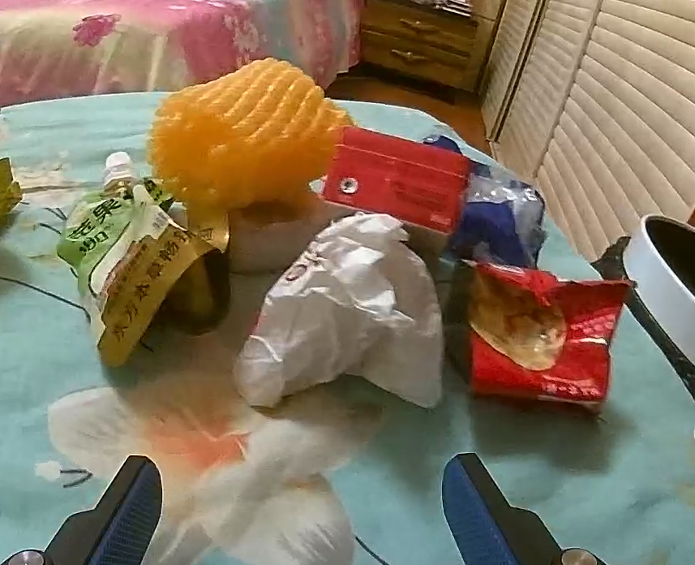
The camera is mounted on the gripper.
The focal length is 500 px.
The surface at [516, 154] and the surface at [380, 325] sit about 146 cm from each other.
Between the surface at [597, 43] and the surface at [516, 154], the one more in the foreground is the surface at [597, 43].
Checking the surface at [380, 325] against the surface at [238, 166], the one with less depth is the surface at [380, 325].
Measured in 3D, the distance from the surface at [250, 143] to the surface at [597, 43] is 106 cm.
